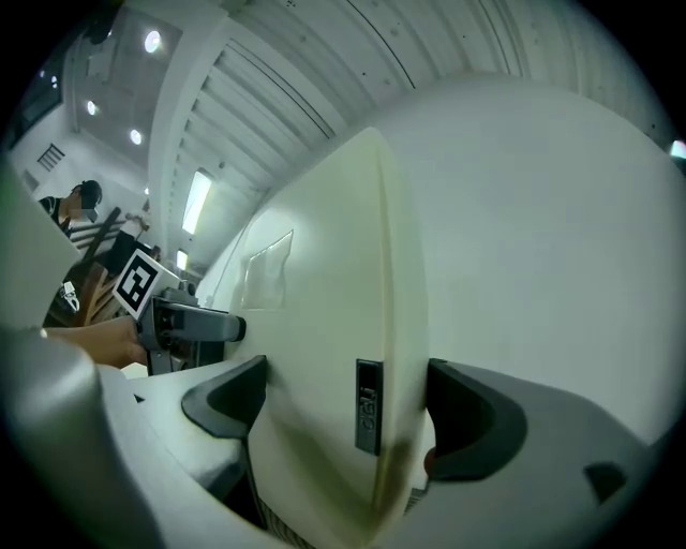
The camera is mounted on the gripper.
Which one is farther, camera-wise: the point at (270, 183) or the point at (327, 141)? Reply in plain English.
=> Between the point at (270, 183) and the point at (327, 141), the more distant from the lens is the point at (270, 183).
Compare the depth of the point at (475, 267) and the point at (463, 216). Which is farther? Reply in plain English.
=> Depth comparison of the point at (475, 267) and the point at (463, 216): the farther is the point at (463, 216).
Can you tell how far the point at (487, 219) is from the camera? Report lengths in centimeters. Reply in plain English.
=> The distance from the camera to the point at (487, 219) is 18.4 centimetres.
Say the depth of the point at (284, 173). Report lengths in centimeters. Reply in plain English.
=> From the viewpoint of this photo, the point at (284, 173) is 138.9 centimetres away.
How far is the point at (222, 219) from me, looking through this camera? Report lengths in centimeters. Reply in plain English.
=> The distance between the lens and the point at (222, 219) is 194.9 centimetres.
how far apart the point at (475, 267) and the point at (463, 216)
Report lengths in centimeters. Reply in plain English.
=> The direct distance between the point at (475, 267) and the point at (463, 216) works out to 8.9 centimetres.
